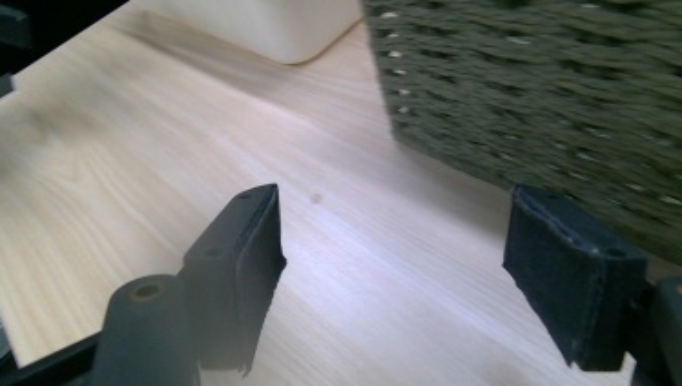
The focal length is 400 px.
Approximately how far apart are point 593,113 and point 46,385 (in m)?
0.146

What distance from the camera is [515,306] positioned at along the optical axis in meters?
0.146

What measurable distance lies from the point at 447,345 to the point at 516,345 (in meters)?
0.024

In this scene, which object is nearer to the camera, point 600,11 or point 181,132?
point 600,11

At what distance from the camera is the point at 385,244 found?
0.178m

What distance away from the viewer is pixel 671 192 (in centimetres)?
11.9

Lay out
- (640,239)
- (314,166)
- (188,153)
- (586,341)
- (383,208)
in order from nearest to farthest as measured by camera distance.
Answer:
1. (586,341)
2. (640,239)
3. (383,208)
4. (314,166)
5. (188,153)

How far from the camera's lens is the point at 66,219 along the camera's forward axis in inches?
10.01

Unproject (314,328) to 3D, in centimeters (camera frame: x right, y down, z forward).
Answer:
(-1.1, 5.6, 16.5)

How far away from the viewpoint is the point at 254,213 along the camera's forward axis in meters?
0.085

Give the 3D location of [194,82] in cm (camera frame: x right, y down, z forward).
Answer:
(-11.3, -8.5, 30.9)

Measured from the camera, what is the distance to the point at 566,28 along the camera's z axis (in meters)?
0.107

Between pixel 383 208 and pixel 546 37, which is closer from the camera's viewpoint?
pixel 546 37

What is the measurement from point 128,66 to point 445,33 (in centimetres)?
32.3

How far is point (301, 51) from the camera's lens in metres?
0.272

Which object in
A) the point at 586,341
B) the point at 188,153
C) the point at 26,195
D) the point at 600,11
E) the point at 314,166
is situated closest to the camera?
the point at 586,341

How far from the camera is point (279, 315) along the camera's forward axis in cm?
17.3

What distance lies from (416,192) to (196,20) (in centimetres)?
25.9

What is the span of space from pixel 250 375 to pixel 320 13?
8.62 inches

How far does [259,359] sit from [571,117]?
0.148 m

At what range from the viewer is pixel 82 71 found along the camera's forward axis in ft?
1.253

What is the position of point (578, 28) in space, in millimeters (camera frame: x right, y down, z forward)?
(65, -45, 104)

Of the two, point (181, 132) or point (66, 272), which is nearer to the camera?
point (66, 272)
